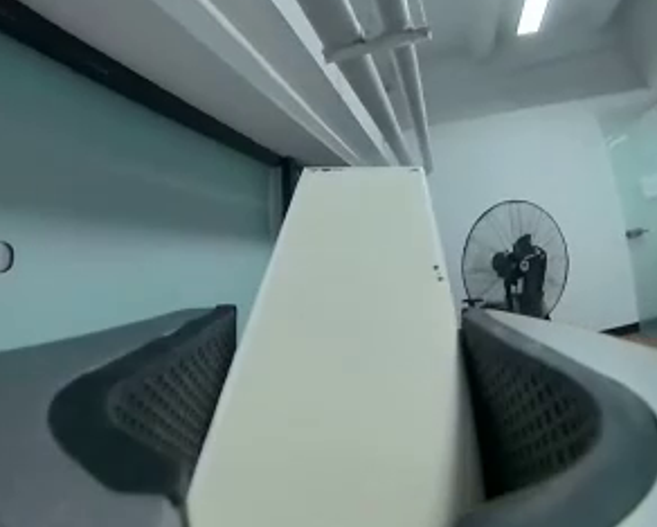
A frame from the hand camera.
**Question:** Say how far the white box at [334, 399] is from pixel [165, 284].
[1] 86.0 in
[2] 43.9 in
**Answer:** [2]

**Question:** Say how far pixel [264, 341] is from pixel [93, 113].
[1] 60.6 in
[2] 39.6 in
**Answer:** [2]

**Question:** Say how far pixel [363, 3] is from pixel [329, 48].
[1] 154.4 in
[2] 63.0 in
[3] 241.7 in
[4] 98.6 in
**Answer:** [2]

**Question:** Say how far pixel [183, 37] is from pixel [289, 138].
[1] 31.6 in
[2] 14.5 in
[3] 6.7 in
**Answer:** [1]

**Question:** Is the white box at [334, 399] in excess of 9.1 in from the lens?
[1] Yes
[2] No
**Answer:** [2]

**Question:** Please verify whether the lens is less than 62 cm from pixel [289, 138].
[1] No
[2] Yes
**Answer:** [1]

